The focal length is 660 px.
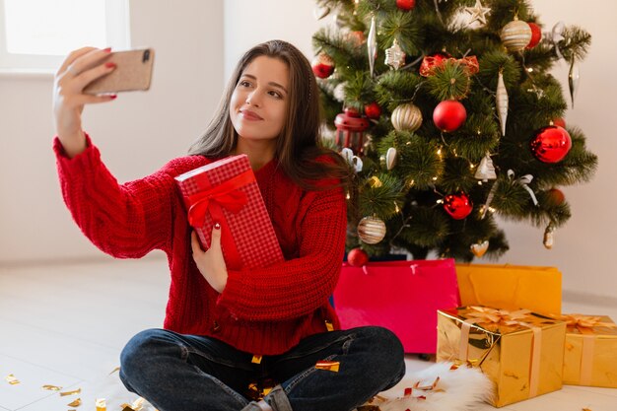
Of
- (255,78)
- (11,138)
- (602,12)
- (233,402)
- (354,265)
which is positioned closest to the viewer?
(233,402)

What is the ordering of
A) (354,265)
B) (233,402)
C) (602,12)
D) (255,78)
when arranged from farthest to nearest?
(602,12) > (354,265) > (255,78) > (233,402)

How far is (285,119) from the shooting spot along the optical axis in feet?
4.17

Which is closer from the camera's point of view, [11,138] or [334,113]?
[334,113]

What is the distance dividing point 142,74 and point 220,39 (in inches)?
75.2

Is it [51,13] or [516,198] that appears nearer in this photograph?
[516,198]

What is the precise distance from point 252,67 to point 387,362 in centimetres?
61

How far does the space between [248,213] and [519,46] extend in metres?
0.81

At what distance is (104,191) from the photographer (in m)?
0.99

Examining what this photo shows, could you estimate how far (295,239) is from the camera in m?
1.24

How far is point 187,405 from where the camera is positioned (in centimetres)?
103

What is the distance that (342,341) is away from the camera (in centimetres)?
117

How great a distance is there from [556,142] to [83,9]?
73.8 inches

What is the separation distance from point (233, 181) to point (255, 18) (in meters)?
1.70

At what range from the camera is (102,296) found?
6.74ft

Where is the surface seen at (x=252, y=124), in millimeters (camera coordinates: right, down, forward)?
(-105, -152, 1235)

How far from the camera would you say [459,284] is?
159 cm

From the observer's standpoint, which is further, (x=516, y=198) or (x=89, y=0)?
(x=89, y=0)

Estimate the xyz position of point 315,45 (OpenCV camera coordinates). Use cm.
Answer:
(2, -40, 164)

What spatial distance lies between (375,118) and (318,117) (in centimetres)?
34

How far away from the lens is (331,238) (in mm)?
1203

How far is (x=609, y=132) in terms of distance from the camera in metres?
1.98

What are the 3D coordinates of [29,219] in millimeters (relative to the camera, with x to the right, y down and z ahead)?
(-1030, 51, 2418)
